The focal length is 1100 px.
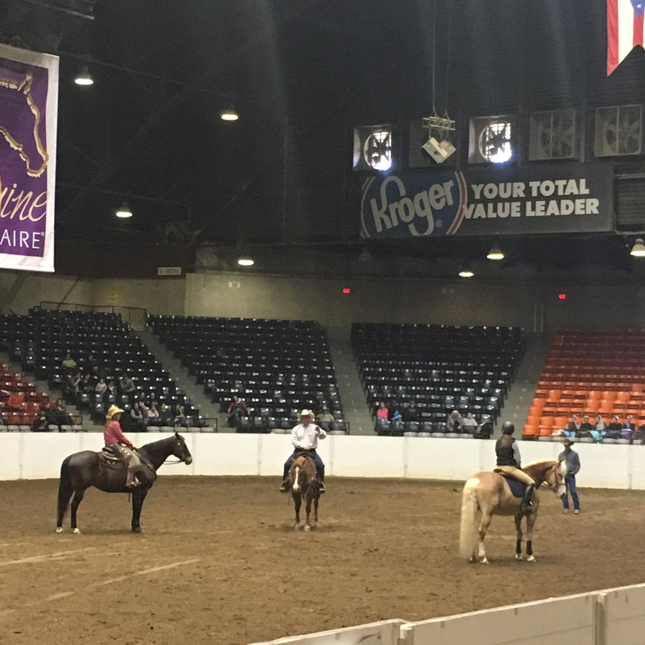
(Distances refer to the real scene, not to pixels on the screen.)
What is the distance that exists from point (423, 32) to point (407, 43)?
40.5 inches

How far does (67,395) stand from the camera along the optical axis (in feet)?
91.6

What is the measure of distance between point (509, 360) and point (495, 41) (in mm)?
9926

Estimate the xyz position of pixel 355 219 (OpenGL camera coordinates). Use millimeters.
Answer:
(941, 2946, -31266)

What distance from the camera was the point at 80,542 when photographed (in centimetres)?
1443

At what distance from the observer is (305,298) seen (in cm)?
3778

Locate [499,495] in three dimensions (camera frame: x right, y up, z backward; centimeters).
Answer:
(216, -212, -1341)

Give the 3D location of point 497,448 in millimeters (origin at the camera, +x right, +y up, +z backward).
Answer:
(2213, -1594, -13891)

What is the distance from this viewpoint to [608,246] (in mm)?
31766

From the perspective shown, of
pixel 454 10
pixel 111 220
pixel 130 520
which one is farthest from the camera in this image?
pixel 111 220

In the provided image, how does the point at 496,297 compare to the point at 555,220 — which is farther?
the point at 496,297

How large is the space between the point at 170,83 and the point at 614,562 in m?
19.3

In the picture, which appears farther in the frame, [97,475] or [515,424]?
[515,424]

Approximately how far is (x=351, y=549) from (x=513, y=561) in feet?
7.12

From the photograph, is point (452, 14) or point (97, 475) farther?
point (452, 14)

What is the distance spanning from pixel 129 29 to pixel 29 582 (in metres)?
17.6

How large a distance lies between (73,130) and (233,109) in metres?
5.25

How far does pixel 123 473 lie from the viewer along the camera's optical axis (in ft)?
50.8

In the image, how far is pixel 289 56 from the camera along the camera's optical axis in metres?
29.1

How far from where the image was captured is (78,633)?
29.5 ft

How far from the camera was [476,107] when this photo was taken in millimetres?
29484

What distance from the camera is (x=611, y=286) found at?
36375 millimetres

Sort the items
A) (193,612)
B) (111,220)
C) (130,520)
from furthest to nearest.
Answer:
1. (111,220)
2. (130,520)
3. (193,612)
